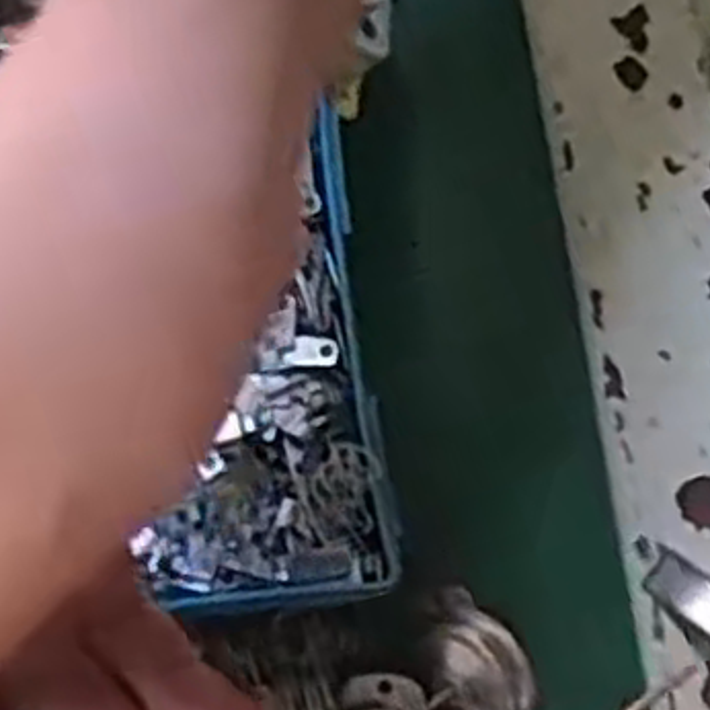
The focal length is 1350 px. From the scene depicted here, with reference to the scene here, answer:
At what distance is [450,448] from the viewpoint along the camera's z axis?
0.30 meters

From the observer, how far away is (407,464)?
30.0 cm

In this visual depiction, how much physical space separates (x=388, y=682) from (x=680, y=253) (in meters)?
0.12

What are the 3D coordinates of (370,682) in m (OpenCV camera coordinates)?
(0.003, 0.066, 0.272)

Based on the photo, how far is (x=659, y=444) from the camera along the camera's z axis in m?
0.30

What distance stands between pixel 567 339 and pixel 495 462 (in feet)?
0.10

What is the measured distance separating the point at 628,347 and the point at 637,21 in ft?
0.26

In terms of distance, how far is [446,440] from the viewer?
301 millimetres

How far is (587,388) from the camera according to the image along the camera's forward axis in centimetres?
30.5

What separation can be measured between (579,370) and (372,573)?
0.07 metres

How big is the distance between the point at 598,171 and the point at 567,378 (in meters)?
0.05

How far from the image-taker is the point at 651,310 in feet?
1.01

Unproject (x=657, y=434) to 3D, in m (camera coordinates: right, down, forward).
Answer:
(0.065, 0.017, 0.300)

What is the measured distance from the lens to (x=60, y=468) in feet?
0.53

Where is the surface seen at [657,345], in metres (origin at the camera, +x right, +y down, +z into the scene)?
(0.066, -0.002, 0.305)

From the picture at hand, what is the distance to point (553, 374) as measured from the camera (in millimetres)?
305

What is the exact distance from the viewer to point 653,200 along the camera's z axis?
31.5 centimetres
